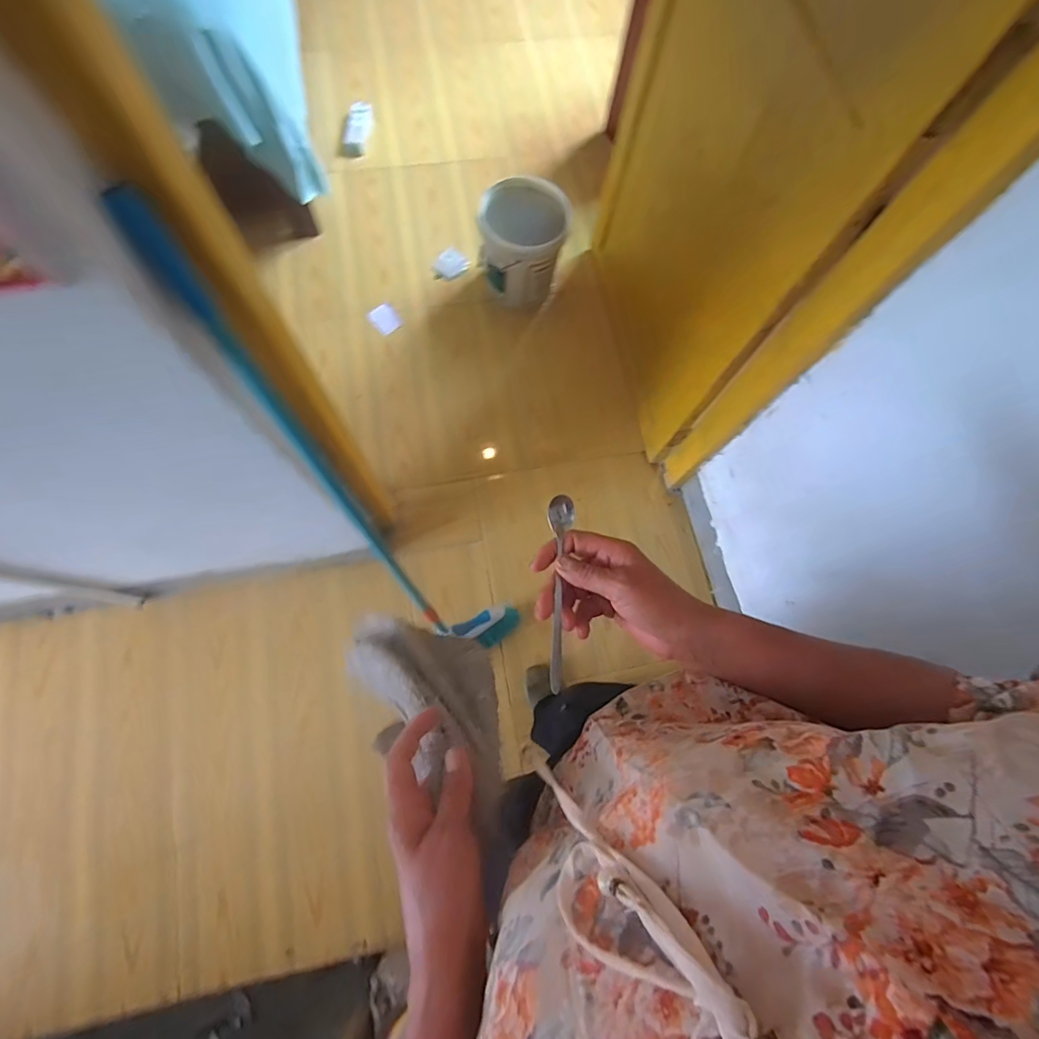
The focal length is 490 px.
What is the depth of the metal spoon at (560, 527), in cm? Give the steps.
Edges: (561, 494), (561, 690)
True size across the line of sight ≈ 16.2 cm
Apparent size = 690 − 494 = 196 px
Distance = focal length × true size / apparent size = 490 × 16.2 / 196 = 40.5 cm
